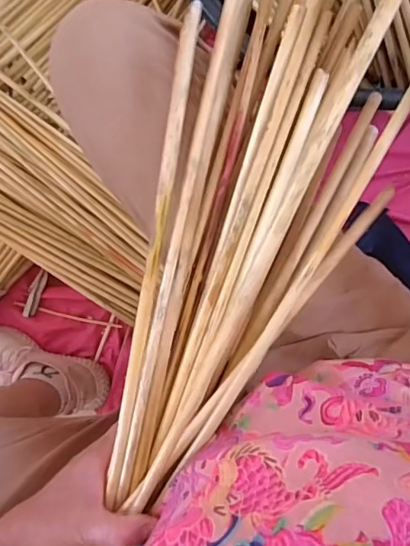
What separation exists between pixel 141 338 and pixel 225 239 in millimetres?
89

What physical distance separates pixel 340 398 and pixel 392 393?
3.9cm

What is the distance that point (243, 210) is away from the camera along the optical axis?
31.5 cm

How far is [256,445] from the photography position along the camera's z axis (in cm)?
28.7

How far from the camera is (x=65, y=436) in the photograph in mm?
481

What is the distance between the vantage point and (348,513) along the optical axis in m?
0.212

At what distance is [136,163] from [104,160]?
0.026 meters

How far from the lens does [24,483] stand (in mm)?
436

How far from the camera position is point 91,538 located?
345mm

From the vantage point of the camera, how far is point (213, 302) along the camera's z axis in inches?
13.03

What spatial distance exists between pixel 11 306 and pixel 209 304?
60.0 cm

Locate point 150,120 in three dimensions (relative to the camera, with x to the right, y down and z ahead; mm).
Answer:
(-35, -103, 335)

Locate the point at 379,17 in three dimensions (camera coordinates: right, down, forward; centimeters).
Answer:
(8.5, -12.4, 23.1)

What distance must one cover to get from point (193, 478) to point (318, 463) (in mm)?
105

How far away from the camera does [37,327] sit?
2.708ft

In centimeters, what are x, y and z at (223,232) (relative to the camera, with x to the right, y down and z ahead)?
(1.4, -2.7, 32.7)

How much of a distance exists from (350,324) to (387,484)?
201 mm

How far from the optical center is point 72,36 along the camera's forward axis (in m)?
0.332
